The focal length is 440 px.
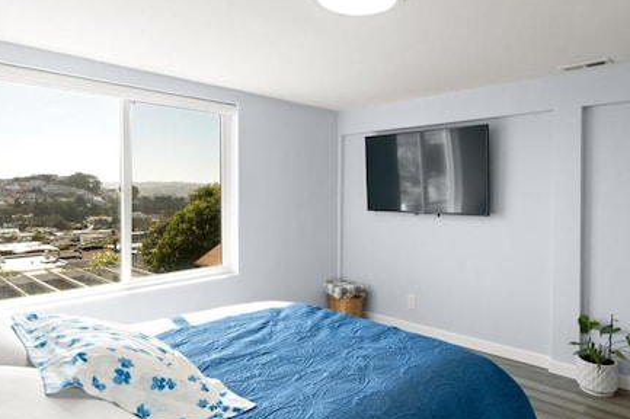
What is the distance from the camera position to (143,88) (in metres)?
3.62

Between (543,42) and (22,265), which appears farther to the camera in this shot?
(22,265)

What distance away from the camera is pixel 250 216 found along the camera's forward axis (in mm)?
4286

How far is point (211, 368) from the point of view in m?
1.98

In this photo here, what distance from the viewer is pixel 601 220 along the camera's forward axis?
317cm

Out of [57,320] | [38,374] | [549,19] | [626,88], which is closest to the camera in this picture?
[38,374]

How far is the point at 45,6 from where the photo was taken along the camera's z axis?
7.81 feet

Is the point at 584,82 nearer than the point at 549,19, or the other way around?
the point at 549,19

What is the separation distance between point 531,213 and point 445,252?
36.1 inches

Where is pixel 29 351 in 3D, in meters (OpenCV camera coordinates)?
(-0.92, 0.46, 1.56)

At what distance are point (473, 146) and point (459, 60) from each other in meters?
1.01

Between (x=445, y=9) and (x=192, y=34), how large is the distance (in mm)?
1484

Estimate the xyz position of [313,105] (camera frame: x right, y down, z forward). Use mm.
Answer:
(4, -1116, 4703)

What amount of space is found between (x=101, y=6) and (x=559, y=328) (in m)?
3.77

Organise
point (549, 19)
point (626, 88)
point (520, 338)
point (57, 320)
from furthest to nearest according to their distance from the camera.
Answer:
point (520, 338), point (626, 88), point (549, 19), point (57, 320)

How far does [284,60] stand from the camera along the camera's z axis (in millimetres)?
3131

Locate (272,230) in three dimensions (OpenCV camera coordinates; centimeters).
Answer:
(-40, 21, 446)

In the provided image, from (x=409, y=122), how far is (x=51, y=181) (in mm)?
3079

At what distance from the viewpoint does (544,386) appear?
10.4 ft

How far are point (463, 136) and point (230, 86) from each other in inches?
83.9

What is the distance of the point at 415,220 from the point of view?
4404 mm

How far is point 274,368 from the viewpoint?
1.96 m

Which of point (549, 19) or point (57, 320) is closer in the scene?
point (57, 320)
